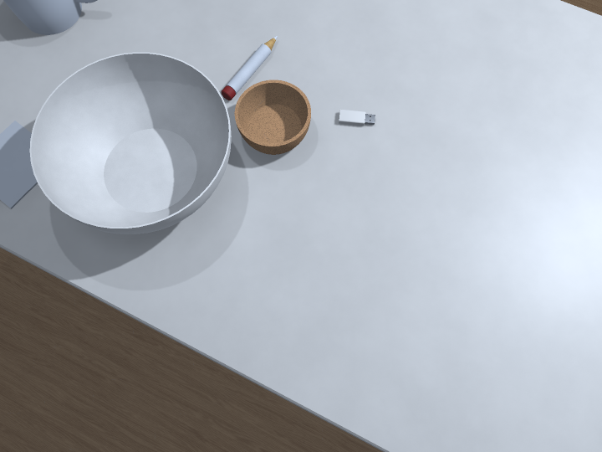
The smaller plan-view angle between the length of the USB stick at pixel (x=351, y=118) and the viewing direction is 83 deg.
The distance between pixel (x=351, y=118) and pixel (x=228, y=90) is 6 inches.
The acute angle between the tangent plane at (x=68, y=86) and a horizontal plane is 85 deg.
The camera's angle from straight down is 20 deg.
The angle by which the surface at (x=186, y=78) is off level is 75 deg.
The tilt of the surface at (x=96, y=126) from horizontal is 45 deg.
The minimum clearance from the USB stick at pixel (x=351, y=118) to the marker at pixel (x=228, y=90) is 5 inches.
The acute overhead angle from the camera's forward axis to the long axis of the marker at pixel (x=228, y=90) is 35 deg.
